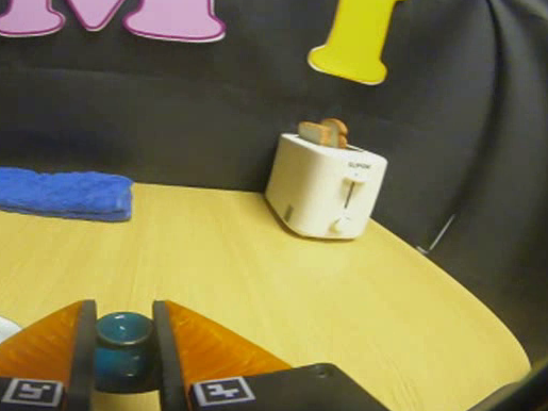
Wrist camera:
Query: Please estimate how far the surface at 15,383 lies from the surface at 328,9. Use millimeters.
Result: roughly 649 millimeters
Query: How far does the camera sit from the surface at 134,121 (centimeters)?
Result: roughly 48.2 centimeters
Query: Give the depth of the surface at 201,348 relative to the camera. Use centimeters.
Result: roughly 10.2 centimeters
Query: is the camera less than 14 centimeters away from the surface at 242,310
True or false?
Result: false
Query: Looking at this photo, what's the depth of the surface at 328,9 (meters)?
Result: roughly 0.473 meters
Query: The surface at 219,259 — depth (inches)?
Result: roughly 14.7 inches
